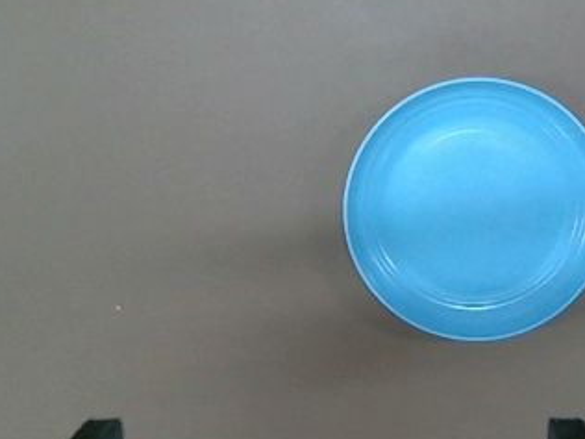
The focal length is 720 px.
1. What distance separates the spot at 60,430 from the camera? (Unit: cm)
That's 63.0 centimeters.
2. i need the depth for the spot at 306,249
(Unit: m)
Depth: 0.568 meters.
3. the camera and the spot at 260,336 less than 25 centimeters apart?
No.
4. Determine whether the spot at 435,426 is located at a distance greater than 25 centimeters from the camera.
Yes.
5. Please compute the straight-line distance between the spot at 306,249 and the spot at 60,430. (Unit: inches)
That's roughly 10.1 inches.
